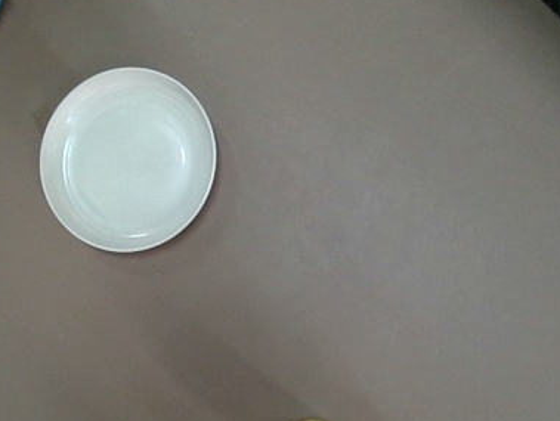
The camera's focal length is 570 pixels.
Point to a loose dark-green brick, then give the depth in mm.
I'd need a view that shows the loose dark-green brick, and this one doesn't.
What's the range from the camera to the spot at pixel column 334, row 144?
Approx. 613 mm.
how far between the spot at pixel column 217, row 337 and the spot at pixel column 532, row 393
Approx. 319 mm.
